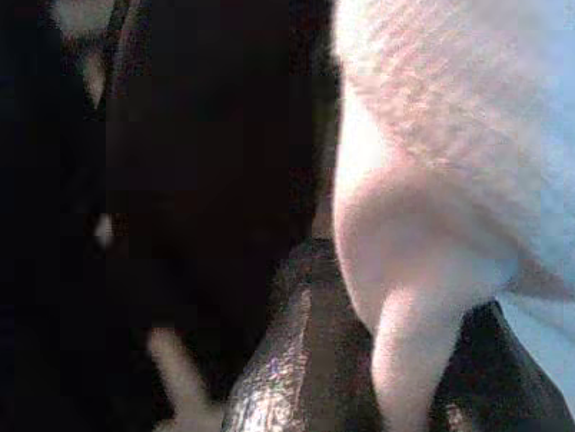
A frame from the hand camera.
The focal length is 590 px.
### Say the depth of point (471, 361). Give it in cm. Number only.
5.8

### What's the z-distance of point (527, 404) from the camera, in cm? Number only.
5.5

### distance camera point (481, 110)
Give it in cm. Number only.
5.4

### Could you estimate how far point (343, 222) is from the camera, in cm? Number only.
6.0

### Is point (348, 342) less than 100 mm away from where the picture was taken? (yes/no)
Yes.

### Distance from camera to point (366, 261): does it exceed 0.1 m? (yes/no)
No.

